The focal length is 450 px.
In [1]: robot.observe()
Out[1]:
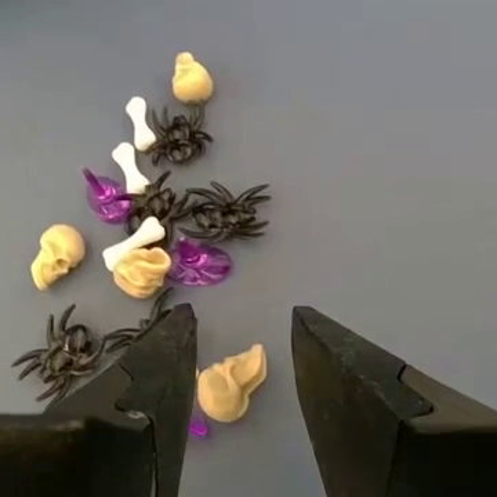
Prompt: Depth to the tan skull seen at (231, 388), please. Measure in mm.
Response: From the lens, the tan skull seen at (231, 388) is about 124 millimetres away.

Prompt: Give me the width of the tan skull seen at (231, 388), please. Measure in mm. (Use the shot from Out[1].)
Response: Width-wise, the tan skull seen at (231, 388) comes in at 15 millimetres.

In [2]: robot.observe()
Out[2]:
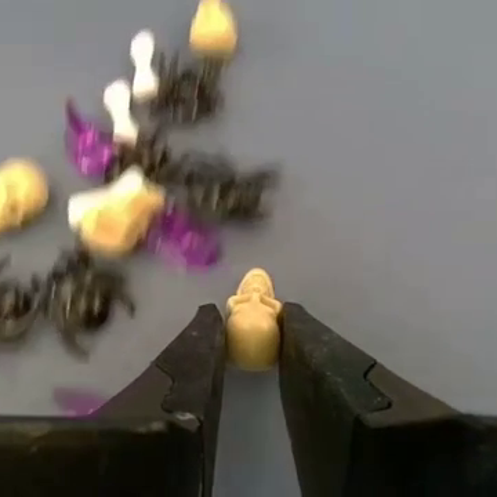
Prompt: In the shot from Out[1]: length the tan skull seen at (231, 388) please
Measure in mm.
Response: The longest visible dimension of the tan skull seen at (231, 388) is 22 millimetres.

